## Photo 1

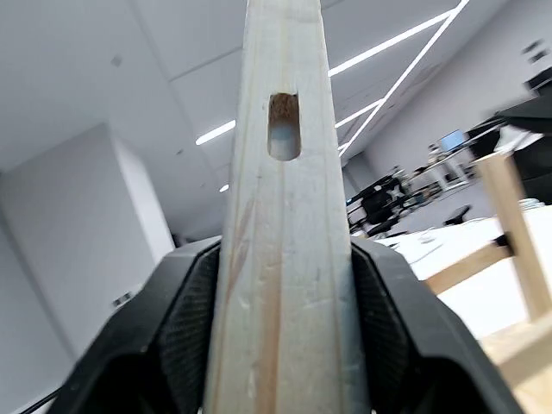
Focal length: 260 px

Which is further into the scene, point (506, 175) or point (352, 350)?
point (506, 175)

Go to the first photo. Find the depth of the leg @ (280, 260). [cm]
7.5 centimeters

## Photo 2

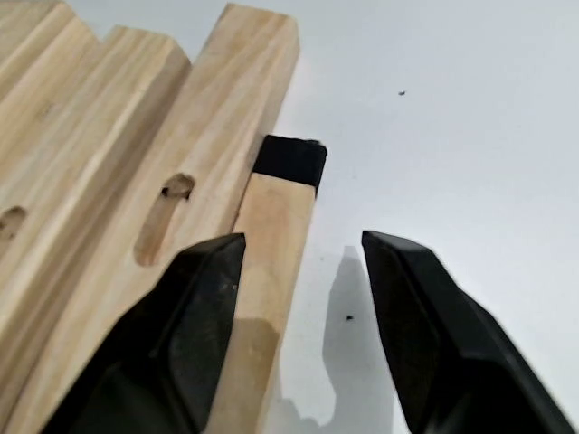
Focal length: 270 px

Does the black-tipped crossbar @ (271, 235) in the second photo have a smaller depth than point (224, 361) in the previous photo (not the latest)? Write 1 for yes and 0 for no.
0

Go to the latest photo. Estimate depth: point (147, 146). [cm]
12.1 centimeters

